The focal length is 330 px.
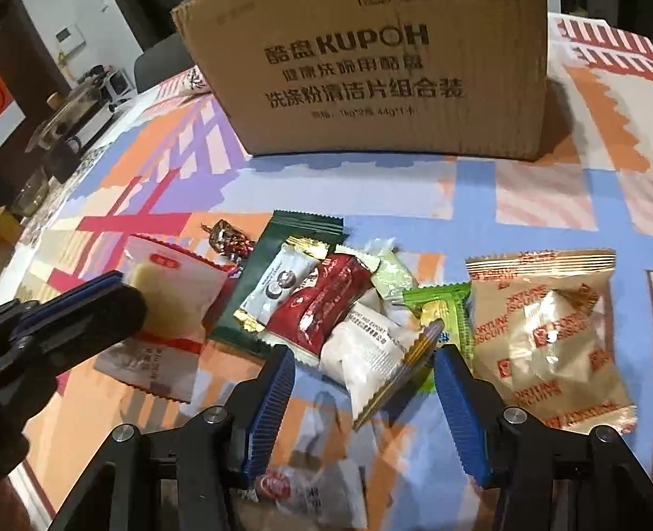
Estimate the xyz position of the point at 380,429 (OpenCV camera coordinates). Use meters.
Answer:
(0.021, 0.070, 0.127)

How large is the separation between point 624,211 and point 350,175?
184 millimetres

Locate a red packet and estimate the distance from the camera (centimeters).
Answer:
[327, 301], 14.8 centimeters

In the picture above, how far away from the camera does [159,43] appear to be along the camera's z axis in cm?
77.9

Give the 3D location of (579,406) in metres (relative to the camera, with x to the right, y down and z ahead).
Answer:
(0.085, 0.050, 0.081)

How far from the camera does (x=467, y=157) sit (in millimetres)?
197

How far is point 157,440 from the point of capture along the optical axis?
0.228ft

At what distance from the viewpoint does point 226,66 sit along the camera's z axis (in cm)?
19.7

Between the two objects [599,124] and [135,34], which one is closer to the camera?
[599,124]

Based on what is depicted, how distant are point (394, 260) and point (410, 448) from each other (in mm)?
90

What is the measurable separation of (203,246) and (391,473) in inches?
7.69

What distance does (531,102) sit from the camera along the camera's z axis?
0.14m

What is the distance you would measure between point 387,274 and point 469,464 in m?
0.10

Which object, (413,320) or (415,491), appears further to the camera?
(413,320)

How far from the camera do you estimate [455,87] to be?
6.13 inches

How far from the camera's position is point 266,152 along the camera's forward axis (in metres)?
0.27

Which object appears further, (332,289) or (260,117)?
(260,117)

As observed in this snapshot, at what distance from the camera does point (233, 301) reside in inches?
7.19

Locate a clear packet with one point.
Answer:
[317,488]

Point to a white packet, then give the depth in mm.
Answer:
(370, 354), 115 mm
